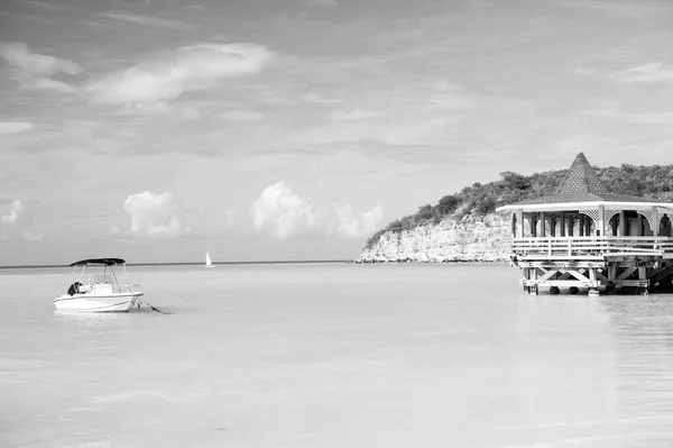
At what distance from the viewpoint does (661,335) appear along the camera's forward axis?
22359 millimetres

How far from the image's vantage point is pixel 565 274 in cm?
4234

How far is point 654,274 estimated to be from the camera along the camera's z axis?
131ft

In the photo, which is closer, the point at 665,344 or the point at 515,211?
the point at 665,344

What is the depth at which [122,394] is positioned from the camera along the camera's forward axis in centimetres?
1495

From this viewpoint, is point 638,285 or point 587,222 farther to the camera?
point 587,222

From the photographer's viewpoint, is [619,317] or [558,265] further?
[558,265]

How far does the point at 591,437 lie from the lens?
10984 millimetres

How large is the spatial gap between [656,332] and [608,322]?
3.37 meters

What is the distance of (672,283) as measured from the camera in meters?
46.4

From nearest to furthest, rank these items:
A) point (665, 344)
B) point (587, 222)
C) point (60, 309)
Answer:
point (665, 344) < point (60, 309) < point (587, 222)

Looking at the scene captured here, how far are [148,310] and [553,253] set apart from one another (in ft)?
61.8

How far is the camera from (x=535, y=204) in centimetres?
3753

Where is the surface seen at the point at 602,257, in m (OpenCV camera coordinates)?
(11.95, 1.51, 36.09)

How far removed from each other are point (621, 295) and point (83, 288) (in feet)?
81.8

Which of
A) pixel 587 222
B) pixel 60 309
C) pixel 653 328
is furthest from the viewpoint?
pixel 587 222

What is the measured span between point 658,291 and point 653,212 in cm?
575

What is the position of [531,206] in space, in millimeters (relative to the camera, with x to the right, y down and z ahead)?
(9087, -838, 37562)

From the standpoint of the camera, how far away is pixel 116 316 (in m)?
32.9

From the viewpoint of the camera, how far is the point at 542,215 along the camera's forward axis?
127 ft

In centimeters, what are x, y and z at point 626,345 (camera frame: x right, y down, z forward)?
(747, 312, 2072)

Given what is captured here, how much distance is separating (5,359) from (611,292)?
28.6 m

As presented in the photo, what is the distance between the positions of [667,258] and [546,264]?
18.9ft
